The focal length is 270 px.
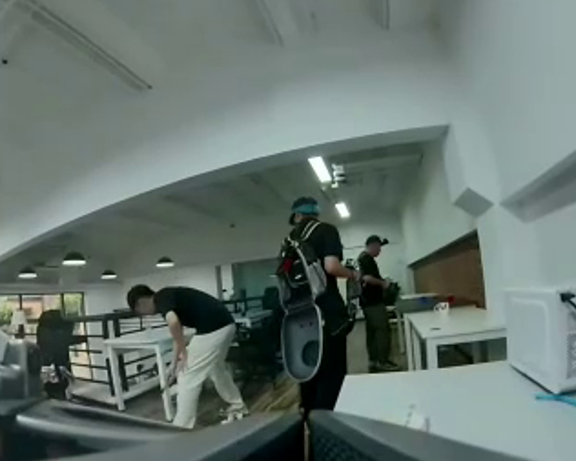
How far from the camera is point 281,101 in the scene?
89.33 inches

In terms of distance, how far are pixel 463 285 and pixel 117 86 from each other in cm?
464.1

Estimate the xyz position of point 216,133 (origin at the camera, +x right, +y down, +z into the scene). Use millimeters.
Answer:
(-635, -866, 2413)

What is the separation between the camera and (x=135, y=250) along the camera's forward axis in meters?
5.025

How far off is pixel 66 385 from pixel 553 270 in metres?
3.832

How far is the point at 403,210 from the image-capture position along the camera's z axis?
512.9cm

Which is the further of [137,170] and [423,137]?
[137,170]

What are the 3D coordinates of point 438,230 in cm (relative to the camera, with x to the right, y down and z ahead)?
(189.2, -4.4, 322.5)

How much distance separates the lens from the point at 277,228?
4.759 meters

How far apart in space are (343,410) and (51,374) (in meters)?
2.704

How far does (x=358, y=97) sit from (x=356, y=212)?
3.559 meters

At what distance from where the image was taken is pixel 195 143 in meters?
2.465

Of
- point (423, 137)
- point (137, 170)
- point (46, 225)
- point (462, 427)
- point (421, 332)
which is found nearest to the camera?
point (462, 427)

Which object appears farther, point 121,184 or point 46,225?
point 46,225

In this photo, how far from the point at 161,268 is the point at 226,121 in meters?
3.479

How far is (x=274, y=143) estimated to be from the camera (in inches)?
86.89

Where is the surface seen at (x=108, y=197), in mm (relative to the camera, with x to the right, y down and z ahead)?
(-1929, -404, 2734)

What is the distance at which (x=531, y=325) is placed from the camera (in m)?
0.520

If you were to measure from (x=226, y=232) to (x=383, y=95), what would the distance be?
360.1 centimetres

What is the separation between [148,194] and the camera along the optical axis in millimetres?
2617

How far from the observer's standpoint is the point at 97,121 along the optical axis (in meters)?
3.059

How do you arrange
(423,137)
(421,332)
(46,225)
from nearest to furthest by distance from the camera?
(421,332), (423,137), (46,225)

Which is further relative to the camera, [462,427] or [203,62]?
[203,62]
